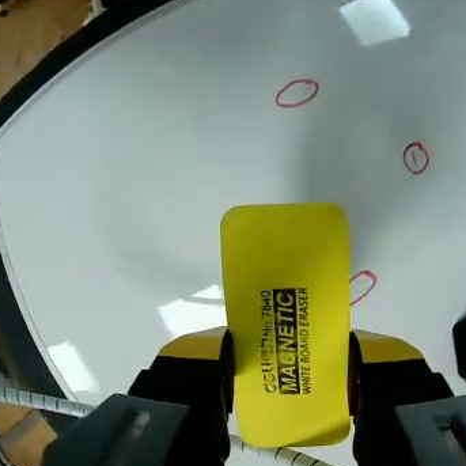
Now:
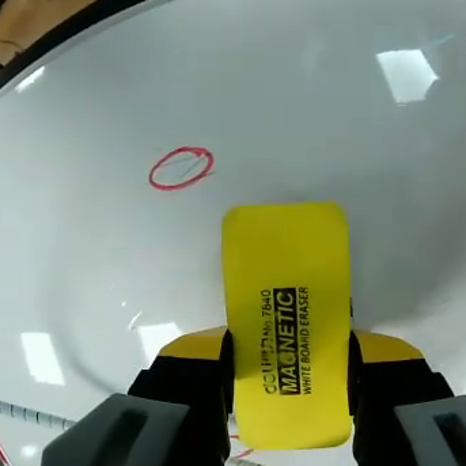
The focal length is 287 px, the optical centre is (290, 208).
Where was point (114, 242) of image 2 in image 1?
[257, 149]
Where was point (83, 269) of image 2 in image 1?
[229, 177]
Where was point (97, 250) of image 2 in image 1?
[241, 159]
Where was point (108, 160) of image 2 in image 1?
[234, 97]
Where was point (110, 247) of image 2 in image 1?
[254, 154]
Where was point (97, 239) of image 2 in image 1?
[239, 151]
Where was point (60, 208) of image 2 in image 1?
[193, 139]
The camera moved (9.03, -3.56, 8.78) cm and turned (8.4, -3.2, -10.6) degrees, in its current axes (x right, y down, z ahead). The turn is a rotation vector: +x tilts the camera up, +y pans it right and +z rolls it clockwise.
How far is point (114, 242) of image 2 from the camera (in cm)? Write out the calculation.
In image 1: (257, 149)
Lens distortion: too large to triangulate
Depth ≈ 13.7 cm
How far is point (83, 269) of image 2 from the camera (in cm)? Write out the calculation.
In image 1: (229, 177)
Lens distortion: too large to triangulate
Depth ≈ 13.5 cm
